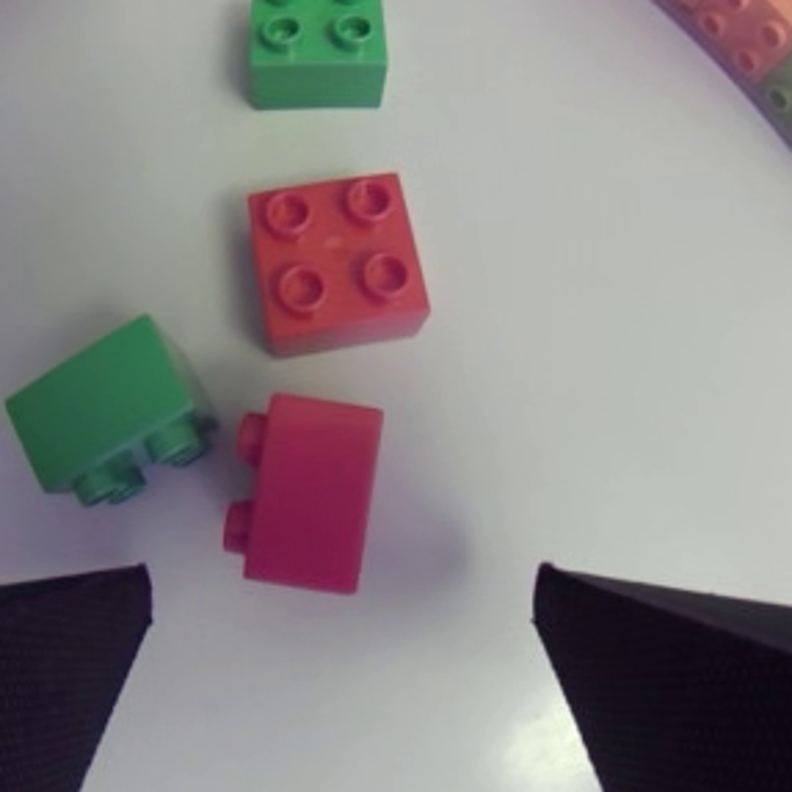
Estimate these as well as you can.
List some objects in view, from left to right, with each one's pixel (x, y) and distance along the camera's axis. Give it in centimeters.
green toy brick: [89, 426], 10.2 cm
red toy brick: [315, 462], 10.4 cm
red toy brick: [338, 263], 11.9 cm

